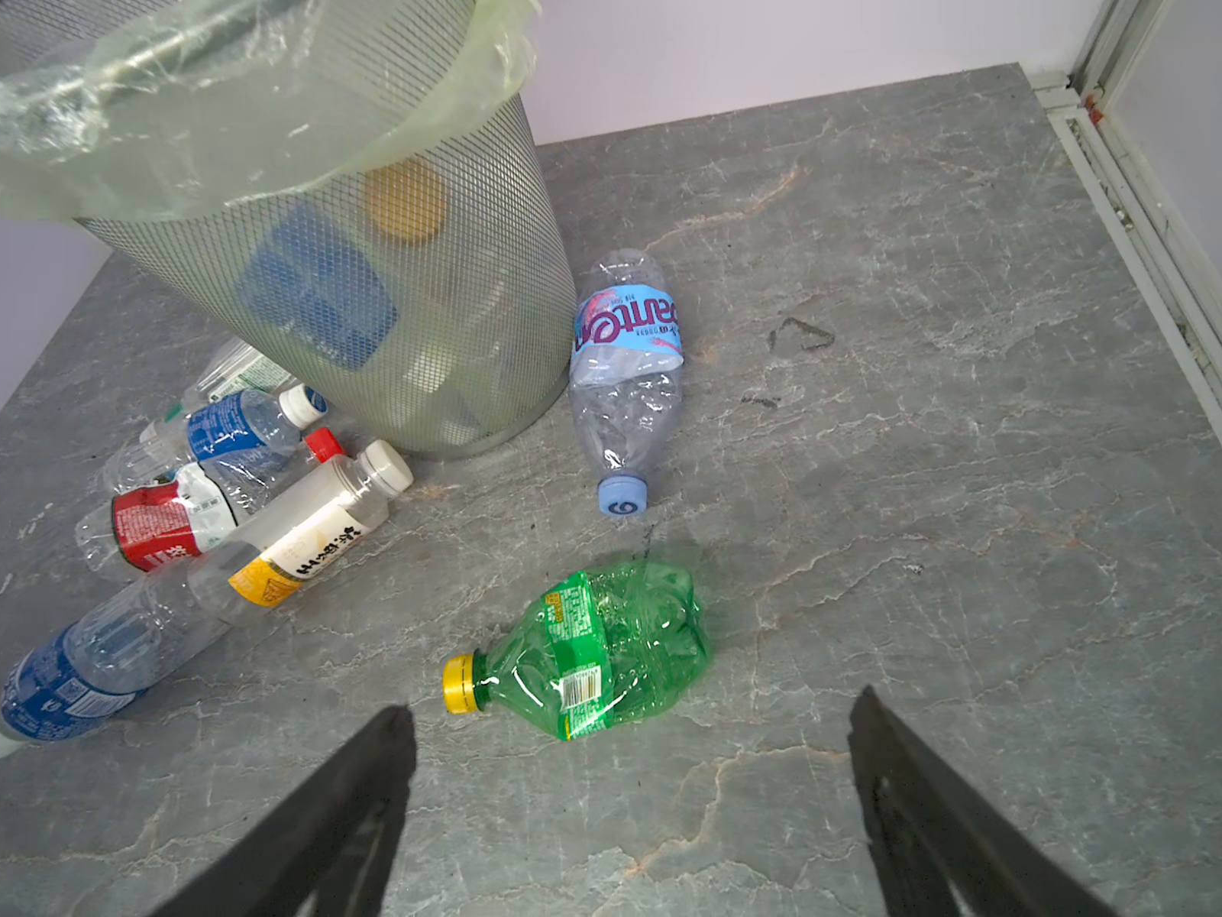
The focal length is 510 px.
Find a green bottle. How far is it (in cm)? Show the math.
Location: (606, 651)
Endpoints: (444, 695), (699, 619)
Span in pixels = √((699 − 444)² + (695 − 619)²) = 266 px
Actual span ≈ 14.8 cm
Distance from the camera = focal length × actual span ÷ span in pixels = 510 × 14.8 ÷ 266 = 28.4 cm
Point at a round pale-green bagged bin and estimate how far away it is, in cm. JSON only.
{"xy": [295, 150], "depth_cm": 19.0}
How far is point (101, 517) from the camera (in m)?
0.36
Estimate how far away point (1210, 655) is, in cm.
26.6
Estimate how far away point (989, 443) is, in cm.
33.9
